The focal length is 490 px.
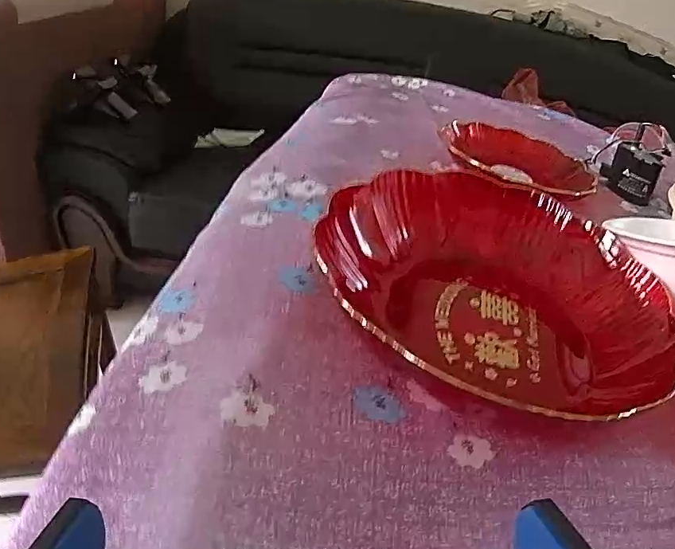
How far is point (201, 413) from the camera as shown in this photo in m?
0.185

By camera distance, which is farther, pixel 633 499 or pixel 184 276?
pixel 184 276

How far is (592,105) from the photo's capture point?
1.388 m

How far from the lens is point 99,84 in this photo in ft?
3.602

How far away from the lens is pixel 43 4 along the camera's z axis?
37.00 inches

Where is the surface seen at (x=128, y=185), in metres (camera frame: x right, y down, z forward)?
(-0.515, -0.239, 1.138)

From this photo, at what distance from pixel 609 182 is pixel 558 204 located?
0.290 meters

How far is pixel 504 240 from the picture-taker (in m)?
0.304

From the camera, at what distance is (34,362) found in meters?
0.553

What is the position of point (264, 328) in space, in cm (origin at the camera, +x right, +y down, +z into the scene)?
(-3.5, 2.6, 23.1)

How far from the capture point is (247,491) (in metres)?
0.159

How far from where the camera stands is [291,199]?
339mm

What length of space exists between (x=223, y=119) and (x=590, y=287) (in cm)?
144.8

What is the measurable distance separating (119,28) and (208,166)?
590mm

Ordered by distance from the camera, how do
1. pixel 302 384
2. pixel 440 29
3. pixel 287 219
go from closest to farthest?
pixel 302 384 < pixel 287 219 < pixel 440 29

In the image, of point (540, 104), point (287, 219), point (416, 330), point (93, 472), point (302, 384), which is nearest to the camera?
point (93, 472)

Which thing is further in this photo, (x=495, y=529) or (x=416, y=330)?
(x=416, y=330)

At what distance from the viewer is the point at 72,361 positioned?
1.839 ft

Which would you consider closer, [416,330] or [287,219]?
[416,330]

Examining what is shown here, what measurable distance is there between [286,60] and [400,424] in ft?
4.858

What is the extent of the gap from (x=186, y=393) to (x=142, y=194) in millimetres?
1057

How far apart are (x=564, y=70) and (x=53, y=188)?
156.8cm

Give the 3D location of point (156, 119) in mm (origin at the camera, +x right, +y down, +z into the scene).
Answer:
(-474, -431, 1212)
